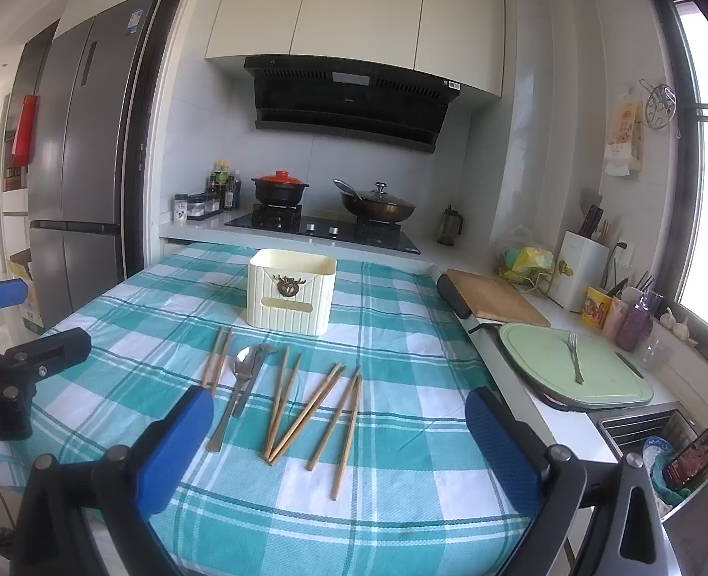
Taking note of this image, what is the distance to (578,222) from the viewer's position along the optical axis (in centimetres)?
87.2

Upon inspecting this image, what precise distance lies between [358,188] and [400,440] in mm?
1331

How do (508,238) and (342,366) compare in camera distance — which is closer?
(342,366)

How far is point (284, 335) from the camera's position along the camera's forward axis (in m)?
0.56

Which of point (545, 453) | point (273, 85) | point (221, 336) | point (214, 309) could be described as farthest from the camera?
point (273, 85)

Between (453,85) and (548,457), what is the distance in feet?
4.27

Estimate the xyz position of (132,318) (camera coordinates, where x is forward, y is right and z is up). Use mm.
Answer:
(489, -439, -58)

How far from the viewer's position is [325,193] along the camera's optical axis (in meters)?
1.50

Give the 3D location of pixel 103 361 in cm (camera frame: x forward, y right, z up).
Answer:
(35.7, -39.8, -11.4)

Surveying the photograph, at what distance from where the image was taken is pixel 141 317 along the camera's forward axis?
0.50 meters

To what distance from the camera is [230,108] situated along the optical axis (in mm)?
1326

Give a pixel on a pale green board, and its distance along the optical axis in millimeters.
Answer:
[532,356], 475 millimeters

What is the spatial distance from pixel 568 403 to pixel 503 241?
0.80 meters

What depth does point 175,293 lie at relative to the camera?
2.028 feet

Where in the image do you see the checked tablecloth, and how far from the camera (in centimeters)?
[393,515], 25.1 centimeters

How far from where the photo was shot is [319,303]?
54.9 centimetres

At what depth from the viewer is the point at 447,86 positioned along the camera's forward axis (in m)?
0.99

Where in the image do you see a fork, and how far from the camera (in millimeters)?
(574, 356), 492 millimeters

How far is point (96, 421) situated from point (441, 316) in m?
0.75

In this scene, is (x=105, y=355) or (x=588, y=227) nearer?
(x=105, y=355)
